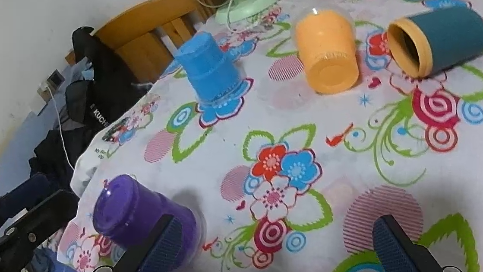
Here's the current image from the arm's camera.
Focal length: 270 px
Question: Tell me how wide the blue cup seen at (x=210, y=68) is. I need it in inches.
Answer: The blue cup seen at (x=210, y=68): about 2.4 inches.

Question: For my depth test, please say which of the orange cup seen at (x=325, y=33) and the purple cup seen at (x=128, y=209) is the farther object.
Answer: It's the orange cup.

